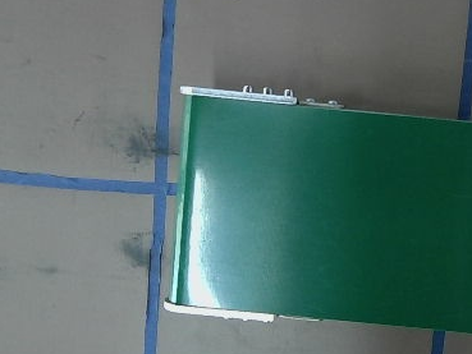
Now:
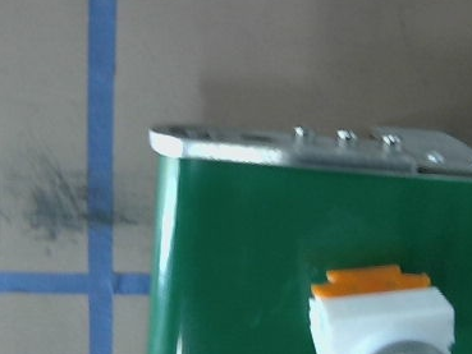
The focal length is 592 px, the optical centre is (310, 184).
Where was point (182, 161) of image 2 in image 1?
[192, 96]
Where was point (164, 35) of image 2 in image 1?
[195, 57]
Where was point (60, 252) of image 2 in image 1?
[141, 170]
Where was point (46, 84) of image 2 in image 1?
[139, 82]
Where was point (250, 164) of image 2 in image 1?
[222, 98]
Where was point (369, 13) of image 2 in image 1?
[297, 44]
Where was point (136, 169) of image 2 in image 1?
[180, 125]
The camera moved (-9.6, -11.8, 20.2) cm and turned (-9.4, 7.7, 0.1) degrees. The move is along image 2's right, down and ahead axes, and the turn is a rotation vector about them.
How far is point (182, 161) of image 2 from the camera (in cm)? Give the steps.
Same point in image 1: (192, 96)
Lens distortion: small
Without the rotation = (192, 96) rotated by (9.4, -7.7, -0.1) degrees = (99, -12)
Parallax in y = -12 - 161 = -173 px
Pixels from centre = -12 - 184 = -196 px
Depth = (focal length · move down - pixels from centre · move ahead) / parallax = (592 · (-11.8) - (-196) · 20.2) / (-173) = (-6985.6 - (-3959.2)) / (-173) = -3026.4 / (-173) = 17.5 cm
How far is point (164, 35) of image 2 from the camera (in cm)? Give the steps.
Same point in image 1: (195, 57)
Lens distortion: small
Without the rotation = (195, 57) rotated by (9.4, -7.7, -0.1) degrees = (101, -56)
Parallax in y = -56 - 35 = -91 px
Pixels from centre = -56 - 184 = -240 px
Depth = (focal length · move down - pixels from centre · move ahead) / parallax = (592 · (-11.8) - (-240) · 20.2) / (-91) = (-6985.6 - (-4848)) / (-91) = -2137.6 / (-91) = 23.5 cm
